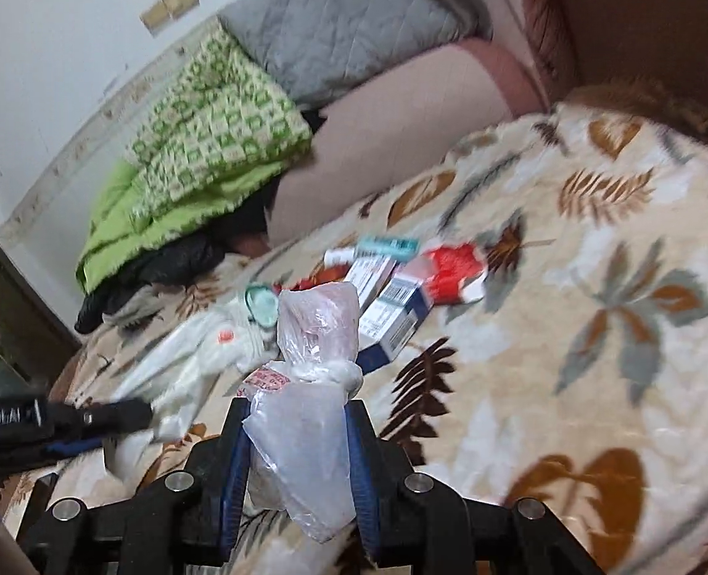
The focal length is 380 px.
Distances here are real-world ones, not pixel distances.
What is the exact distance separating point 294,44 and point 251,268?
1.711 feet

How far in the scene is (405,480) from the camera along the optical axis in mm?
77

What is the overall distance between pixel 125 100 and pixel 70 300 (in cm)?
81.1

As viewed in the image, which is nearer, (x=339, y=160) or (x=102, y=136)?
(x=339, y=160)

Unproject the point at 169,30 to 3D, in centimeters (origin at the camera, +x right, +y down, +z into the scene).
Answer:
(-48.0, -74.3, 79.4)

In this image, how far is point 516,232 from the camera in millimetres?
401

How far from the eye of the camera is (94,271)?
0.752 meters

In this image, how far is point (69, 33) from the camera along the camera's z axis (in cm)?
72.0

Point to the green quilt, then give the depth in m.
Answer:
(202,149), 0.729 m

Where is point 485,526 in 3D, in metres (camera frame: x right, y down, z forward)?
(0.030, 0.050, 0.066)

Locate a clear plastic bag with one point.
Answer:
[307,414]

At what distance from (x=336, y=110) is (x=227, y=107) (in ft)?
0.801

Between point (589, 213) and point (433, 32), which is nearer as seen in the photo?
point (589, 213)

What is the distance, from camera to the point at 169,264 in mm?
748

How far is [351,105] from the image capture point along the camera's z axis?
76.4 centimetres

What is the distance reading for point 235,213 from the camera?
2.581ft

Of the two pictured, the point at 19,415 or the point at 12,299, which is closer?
the point at 19,415

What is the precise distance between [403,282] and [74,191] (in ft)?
3.880

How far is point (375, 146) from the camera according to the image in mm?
738
